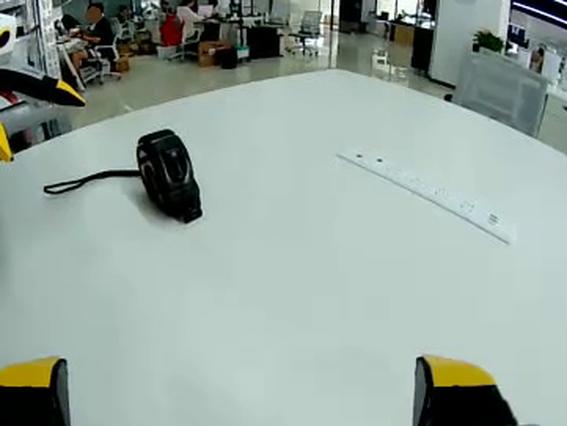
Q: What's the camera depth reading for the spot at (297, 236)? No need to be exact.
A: 352 mm
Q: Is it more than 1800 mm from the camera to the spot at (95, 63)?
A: Yes
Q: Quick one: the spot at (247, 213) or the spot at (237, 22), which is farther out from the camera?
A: The spot at (237, 22)
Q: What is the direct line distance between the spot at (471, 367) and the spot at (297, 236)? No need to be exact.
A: 266 mm
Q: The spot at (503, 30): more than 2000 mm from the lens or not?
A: Yes
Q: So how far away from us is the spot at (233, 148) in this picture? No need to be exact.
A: 520 mm
